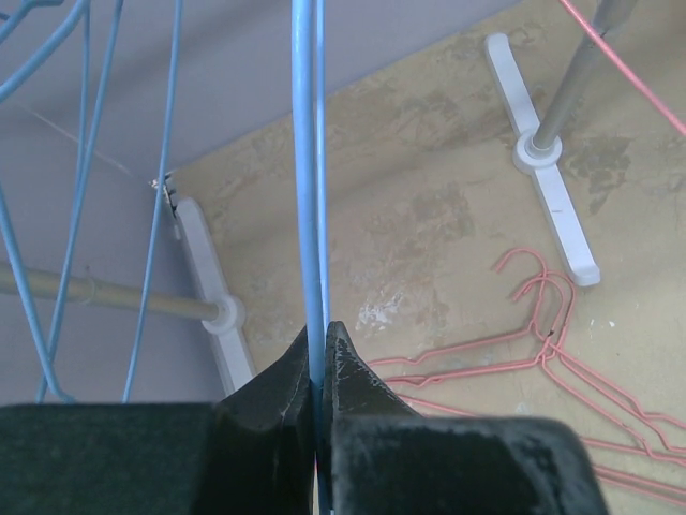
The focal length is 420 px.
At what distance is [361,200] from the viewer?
1.978ft

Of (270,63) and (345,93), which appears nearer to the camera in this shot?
(270,63)

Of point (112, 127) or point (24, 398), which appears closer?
point (24, 398)

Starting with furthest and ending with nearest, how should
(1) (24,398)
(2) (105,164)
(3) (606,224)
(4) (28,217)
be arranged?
1. (2) (105,164)
2. (3) (606,224)
3. (4) (28,217)
4. (1) (24,398)

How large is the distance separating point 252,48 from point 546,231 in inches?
17.66

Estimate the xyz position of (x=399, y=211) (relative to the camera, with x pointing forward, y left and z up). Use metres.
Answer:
(0.588, -0.072, 0.069)

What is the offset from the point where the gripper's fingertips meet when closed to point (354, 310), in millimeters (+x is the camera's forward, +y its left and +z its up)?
(422, -16, -42)

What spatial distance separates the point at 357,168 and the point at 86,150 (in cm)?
36.4

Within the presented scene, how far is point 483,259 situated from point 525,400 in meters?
0.18

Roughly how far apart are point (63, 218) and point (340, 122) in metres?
0.39

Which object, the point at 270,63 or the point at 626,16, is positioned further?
the point at 270,63

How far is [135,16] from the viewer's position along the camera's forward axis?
0.44 m

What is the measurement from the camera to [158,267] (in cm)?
59.8

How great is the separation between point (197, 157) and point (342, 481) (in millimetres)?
712

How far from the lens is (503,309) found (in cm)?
53.4

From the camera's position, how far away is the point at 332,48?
1.901 feet

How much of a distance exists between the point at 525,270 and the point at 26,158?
23.69 inches

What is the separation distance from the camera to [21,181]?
16.97 inches

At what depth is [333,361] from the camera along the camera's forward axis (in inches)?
4.07

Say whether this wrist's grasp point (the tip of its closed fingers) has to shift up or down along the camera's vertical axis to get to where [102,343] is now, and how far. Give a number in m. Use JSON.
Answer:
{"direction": "down", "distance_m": 0.063}

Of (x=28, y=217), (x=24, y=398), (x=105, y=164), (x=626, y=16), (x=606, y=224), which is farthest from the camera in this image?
(x=105, y=164)

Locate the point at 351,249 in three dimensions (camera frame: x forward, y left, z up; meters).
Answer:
(0.590, -0.004, 0.016)

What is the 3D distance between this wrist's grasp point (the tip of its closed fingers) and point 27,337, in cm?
34.9

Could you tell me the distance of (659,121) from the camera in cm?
54.7

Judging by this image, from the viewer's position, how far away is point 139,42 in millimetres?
468

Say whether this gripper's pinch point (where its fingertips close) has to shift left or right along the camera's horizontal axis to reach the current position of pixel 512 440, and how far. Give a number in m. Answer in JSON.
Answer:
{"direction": "right", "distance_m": 0.021}

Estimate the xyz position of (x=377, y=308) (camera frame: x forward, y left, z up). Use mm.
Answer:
(565, -40, -64)
